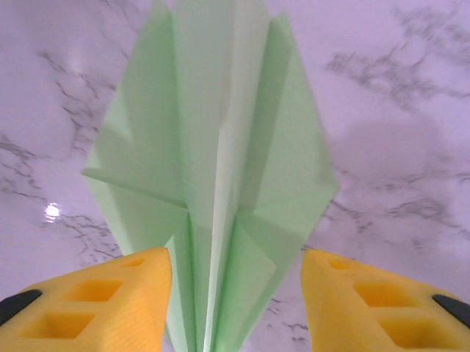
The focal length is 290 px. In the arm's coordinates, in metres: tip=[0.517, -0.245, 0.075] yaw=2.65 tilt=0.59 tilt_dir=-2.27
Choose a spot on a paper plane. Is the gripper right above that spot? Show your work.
Paper plane: at (220, 169)
Spot straight below the gripper: (226, 244)
Offset right in the image ≈ -0.003 m
Offset up in the image ≈ 0.035 m
Image right, in the arm's axes = (cos(yaw), sin(yaw)) = (cos(2.65), sin(2.65)) = (-0.882, 0.472)
Image up, in the arm's axes = (-sin(yaw), cos(yaw)) = (-0.472, -0.882)
Move = offset right × image right + offset up × image up = -0.003 × (-0.882, 0.472) + 0.035 × (-0.472, -0.882) = (-0.014, -0.032) m
Goal = tip + move = (0.517, -0.245) + (-0.014, -0.032) = (0.503, -0.277) m
Distance to move = √((-0.014)² + (-0.032)²) = 0.035 m
Lined up (within 0.02 m)? 0.035 ≥ 0.02, so no
